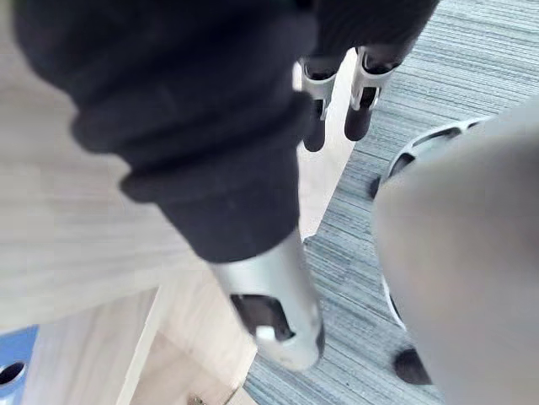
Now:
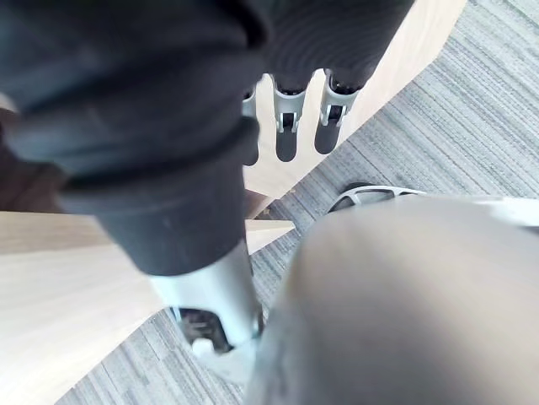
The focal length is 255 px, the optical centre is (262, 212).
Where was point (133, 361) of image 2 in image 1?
out of view
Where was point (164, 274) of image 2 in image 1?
on the gripper
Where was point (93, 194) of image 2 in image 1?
on the gripper
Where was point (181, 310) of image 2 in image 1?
on the gripper
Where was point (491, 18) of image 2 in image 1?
out of view
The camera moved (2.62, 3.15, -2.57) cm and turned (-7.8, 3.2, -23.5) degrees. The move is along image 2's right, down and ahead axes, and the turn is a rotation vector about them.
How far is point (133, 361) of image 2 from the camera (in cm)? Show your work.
Same point in image 1: out of view, so can't triangulate
Estimated depth ≈ 73.9 cm
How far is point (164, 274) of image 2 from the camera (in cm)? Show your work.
Same point in image 1: it moves with the camera, so can't triangulate
Estimated depth ≈ 5.7 cm
